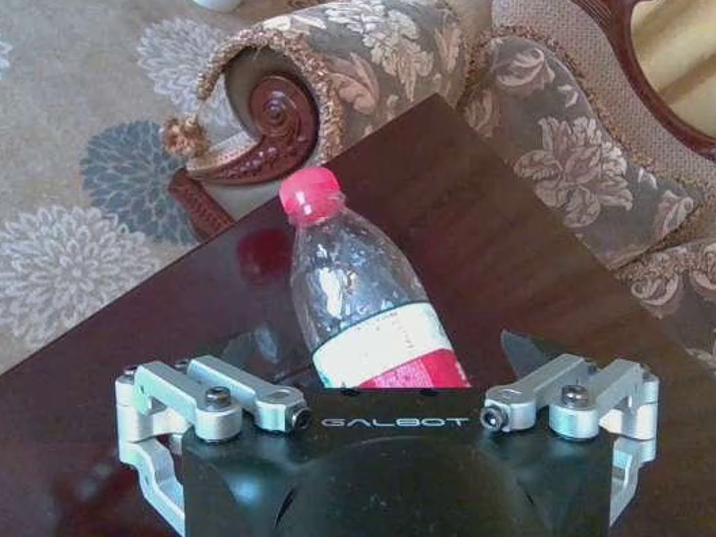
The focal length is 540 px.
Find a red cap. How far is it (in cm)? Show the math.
Position in the image: (311, 190)
Edge pixels: (283, 203), (338, 185)
Size in pixels = √((338 - 283)² + (203 - 185)²) = 58 px
Actual size ≈ 3.1 cm
Depth = focal length × actual size / size in pixels = 540 × 3.1 / 58 = 28.9 cm
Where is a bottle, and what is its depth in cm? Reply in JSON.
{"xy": [370, 327], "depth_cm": 23.2}
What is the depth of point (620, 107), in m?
1.426
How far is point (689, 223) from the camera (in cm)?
136.7
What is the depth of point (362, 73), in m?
0.888
